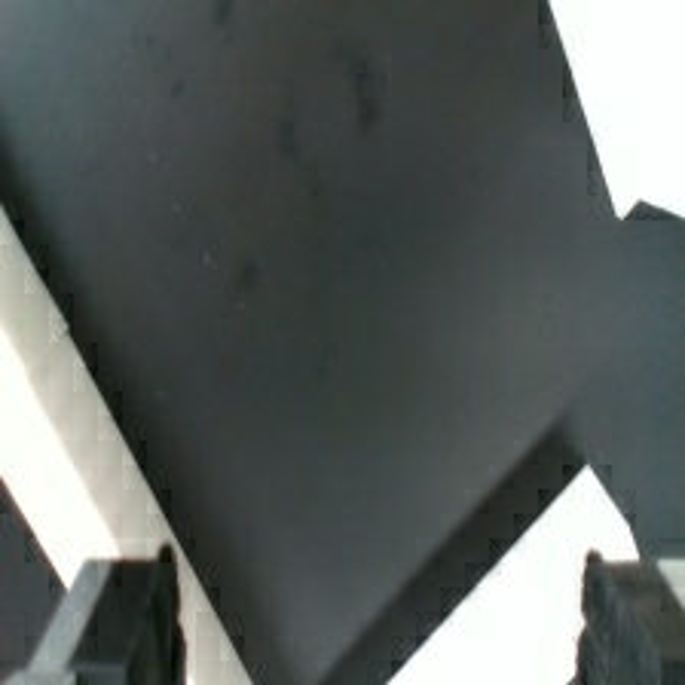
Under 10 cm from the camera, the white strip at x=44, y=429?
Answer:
nope
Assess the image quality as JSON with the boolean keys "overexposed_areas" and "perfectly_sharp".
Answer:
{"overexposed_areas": true, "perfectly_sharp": false}
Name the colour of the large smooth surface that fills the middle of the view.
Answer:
Dark grey
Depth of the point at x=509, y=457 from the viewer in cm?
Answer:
20.5 cm
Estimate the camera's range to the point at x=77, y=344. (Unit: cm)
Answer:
18.9 cm
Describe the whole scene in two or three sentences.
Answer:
A large, dark, smooth surface with a few faint smudges and specks fills most of the view. Bright white shapes with straight edges border it at the left, the upper right and the lower right. The dark tips of a gripper show at the two bottom corners.
